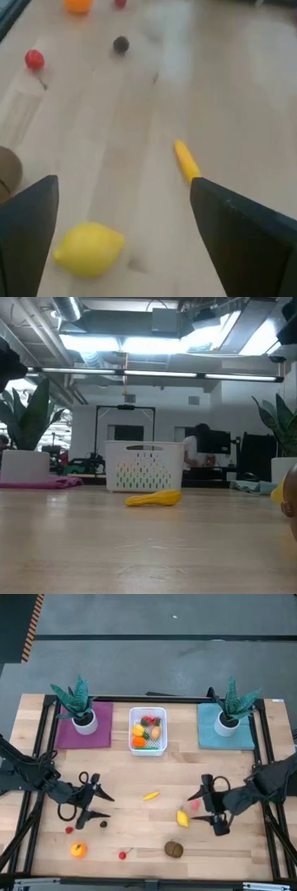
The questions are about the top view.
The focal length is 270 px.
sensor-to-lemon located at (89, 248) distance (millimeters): 210
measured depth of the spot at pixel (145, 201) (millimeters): 289
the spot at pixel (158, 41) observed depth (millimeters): 444
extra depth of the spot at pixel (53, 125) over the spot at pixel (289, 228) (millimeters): 242
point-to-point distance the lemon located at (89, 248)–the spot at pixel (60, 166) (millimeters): 109
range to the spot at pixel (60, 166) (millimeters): 286
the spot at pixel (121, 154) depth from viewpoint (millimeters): 314
